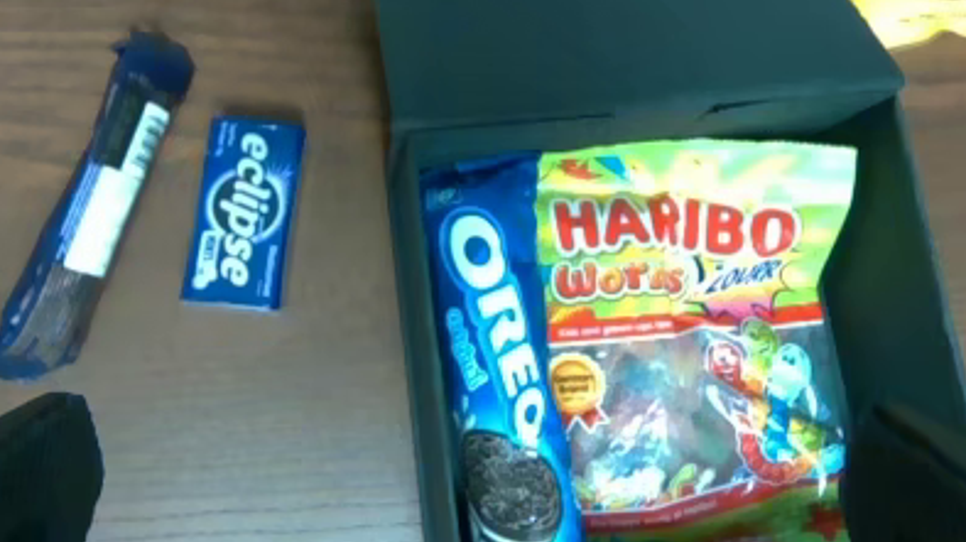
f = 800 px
Input: Quick one: fingertip distance to the blue Eclipse gum box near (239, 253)?
A) 2.3 inches B) 4.7 inches C) 9.4 inches
Output: C) 9.4 inches
Input: How far away along the pointing direction is the blue Oreo packet near (476, 194) from the gripper fingertips?
A) 12.6 inches B) 8.3 inches
Output: B) 8.3 inches
